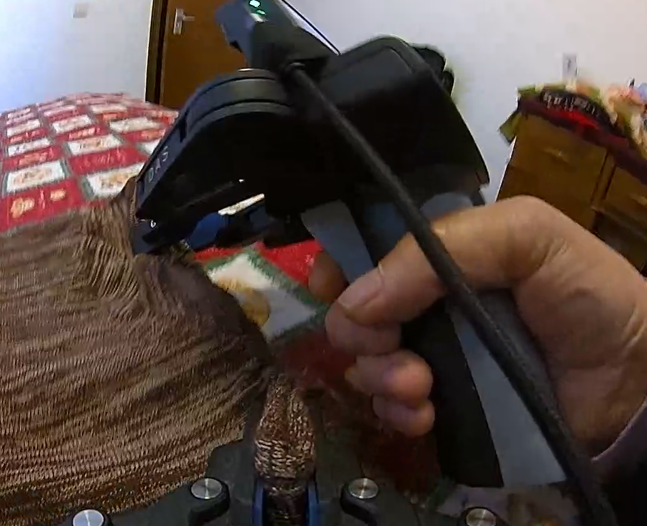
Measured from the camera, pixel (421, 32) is 1.8 metres away.
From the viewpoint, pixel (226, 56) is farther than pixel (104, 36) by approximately 0.6 metres.
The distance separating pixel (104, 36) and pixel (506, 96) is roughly 2.1 metres.
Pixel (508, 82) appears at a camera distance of 1.5 metres.
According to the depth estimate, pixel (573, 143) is 1.0 metres from the camera.
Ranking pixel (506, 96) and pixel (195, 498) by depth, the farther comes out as pixel (506, 96).
